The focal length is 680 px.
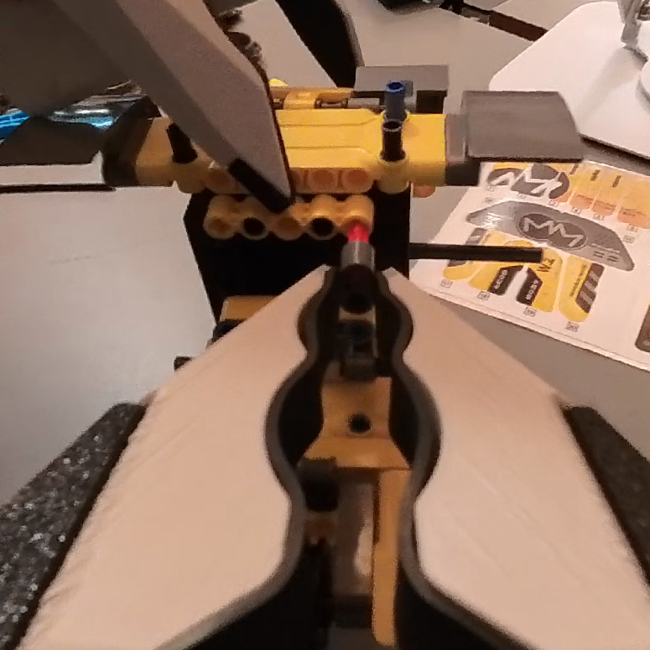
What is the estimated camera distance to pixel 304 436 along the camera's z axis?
0.105 metres

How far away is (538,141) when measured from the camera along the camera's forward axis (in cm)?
14.8

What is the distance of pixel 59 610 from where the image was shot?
0.227ft

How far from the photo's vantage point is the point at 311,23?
197mm

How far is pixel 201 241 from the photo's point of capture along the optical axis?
0.173 metres
